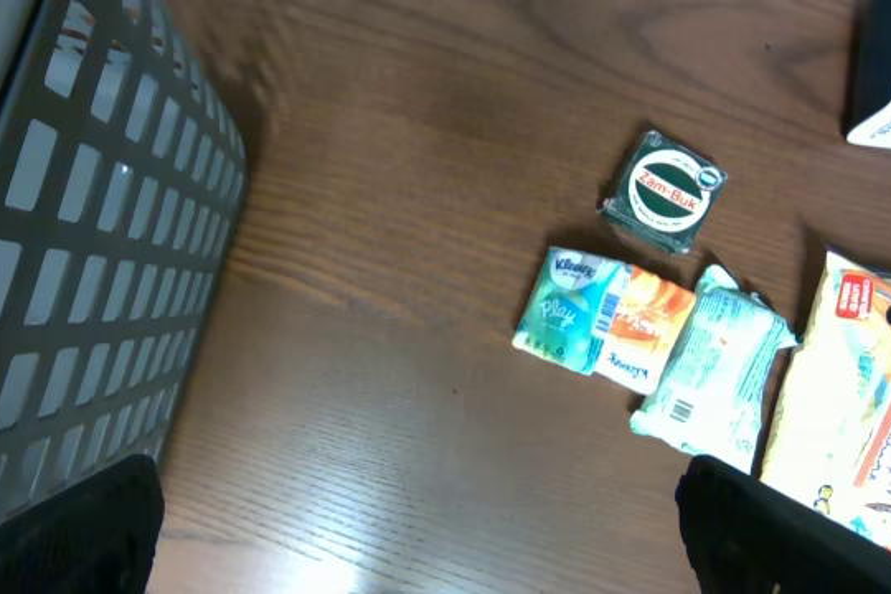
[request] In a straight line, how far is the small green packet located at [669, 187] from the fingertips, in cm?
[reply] ~33.4 cm
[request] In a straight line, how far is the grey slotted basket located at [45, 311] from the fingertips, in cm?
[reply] ~16.0 cm
